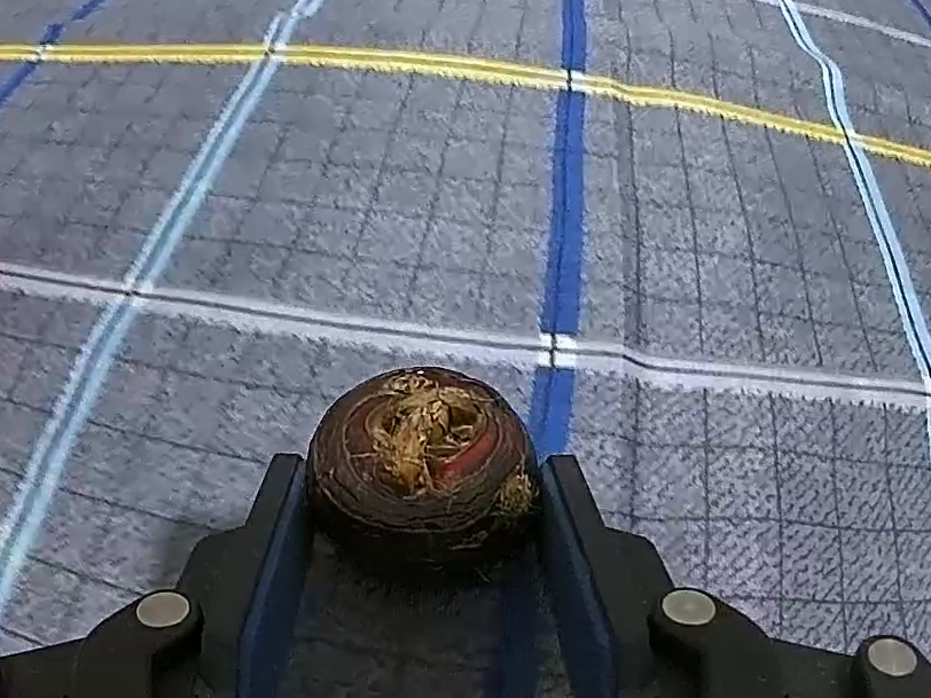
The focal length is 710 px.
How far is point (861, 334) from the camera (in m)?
0.158
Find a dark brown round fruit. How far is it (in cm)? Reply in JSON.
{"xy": [423, 460], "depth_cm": 10.5}
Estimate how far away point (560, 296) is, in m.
0.166
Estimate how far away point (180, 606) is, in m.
0.075
